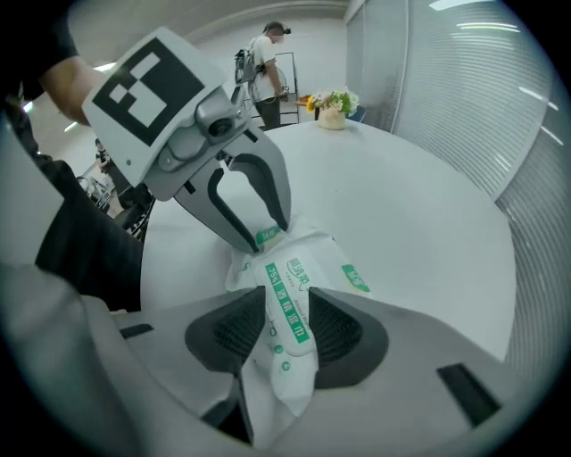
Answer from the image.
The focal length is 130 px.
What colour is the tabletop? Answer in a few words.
Plain white
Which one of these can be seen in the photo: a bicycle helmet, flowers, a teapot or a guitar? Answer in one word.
Flowers
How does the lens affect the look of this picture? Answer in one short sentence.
The wide-angle lens curves the scene and leaves the corners dark.
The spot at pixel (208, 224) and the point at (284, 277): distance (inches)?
3.4 in
